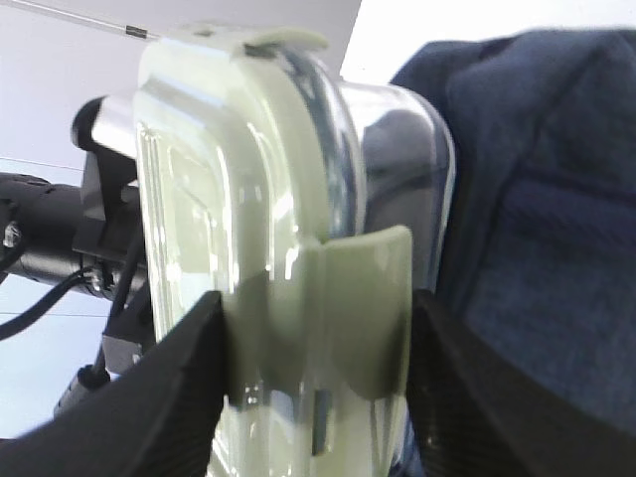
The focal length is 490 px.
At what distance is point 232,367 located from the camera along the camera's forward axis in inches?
4.25

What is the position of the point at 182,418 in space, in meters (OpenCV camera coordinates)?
(-0.023, 0.032, 0.080)

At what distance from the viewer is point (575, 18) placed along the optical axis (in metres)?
0.353

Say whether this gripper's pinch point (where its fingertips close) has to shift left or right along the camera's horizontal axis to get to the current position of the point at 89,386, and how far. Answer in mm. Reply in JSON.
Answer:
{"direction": "left", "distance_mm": 104}

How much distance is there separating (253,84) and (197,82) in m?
0.025

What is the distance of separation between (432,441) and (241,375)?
41 millimetres

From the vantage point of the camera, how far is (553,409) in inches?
2.79

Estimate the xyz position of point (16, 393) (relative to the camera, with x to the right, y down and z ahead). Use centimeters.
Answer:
(-75.7, 42.9, 122.2)

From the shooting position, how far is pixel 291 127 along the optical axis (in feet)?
0.301

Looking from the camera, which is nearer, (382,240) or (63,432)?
(63,432)

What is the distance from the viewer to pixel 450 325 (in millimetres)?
97

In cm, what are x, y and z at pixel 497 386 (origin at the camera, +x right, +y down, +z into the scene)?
(2.8, 2.6, 7.7)

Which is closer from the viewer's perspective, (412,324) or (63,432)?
(63,432)

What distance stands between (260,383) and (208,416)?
0.040 ft

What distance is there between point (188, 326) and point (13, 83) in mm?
1181

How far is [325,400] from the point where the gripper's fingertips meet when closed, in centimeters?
2.4

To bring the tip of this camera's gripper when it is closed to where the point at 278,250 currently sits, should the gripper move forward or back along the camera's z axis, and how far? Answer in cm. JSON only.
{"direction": "back", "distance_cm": 2.7}

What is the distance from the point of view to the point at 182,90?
0.120 meters

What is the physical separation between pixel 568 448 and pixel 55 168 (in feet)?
4.025

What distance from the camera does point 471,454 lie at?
74 millimetres

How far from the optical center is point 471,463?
0.244ft

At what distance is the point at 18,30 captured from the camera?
1031mm

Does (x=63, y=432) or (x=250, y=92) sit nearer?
(x=63, y=432)

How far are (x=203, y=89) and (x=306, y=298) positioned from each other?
0.179 feet

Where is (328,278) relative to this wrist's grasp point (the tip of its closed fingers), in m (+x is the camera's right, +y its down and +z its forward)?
(0.003, -0.015, -0.030)
